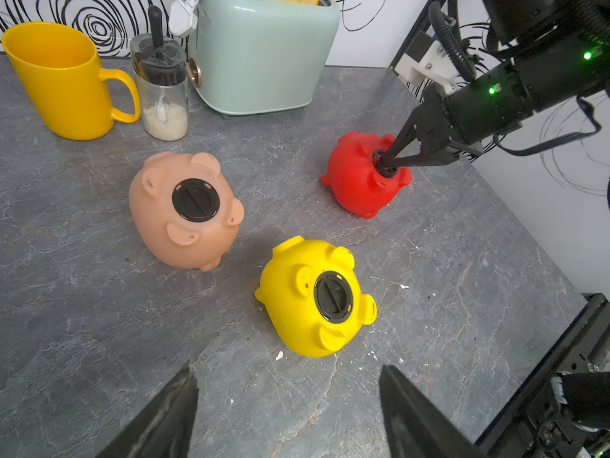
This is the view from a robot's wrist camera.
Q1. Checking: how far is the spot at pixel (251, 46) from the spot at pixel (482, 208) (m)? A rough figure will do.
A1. Approximately 0.55 m.

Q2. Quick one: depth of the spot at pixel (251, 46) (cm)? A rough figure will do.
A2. Approximately 36 cm.

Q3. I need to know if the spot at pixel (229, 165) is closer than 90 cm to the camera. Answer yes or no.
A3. Yes.

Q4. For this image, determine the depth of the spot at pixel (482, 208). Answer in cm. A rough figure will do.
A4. Approximately 59 cm.

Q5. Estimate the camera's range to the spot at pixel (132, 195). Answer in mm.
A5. Approximately 239 mm.

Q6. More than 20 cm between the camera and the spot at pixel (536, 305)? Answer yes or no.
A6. Yes.

